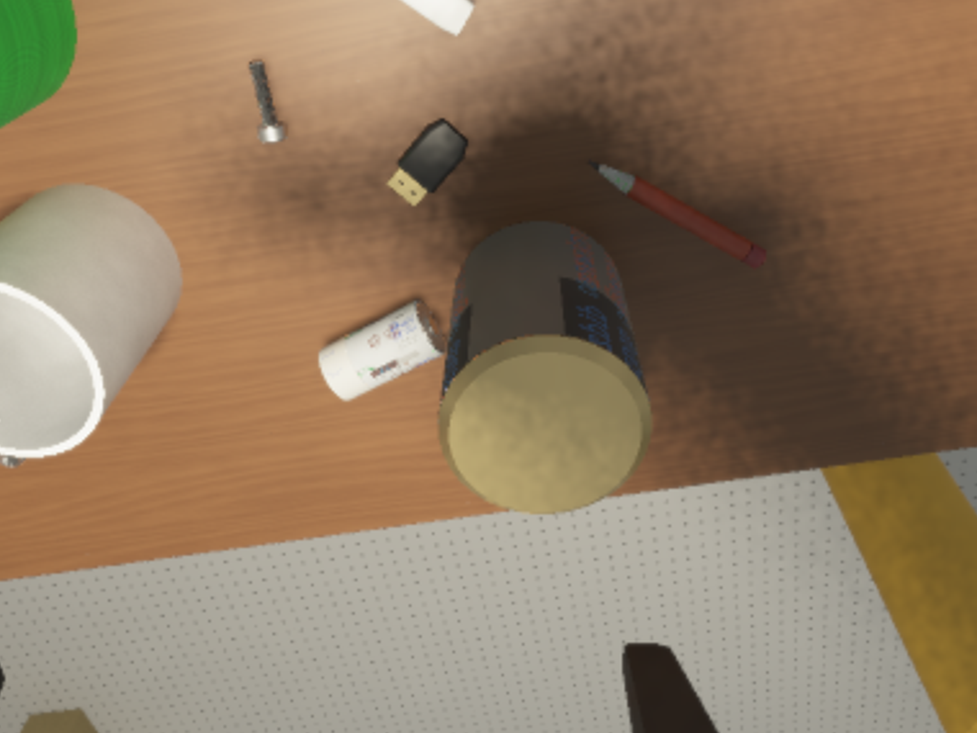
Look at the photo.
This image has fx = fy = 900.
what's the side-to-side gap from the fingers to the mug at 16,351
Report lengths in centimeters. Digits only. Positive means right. -16.6
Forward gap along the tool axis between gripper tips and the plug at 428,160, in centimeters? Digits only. 26.8
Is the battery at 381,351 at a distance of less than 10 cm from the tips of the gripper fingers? no
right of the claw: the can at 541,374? yes
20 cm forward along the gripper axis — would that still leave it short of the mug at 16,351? yes
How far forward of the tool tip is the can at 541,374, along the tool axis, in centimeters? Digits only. 16.4
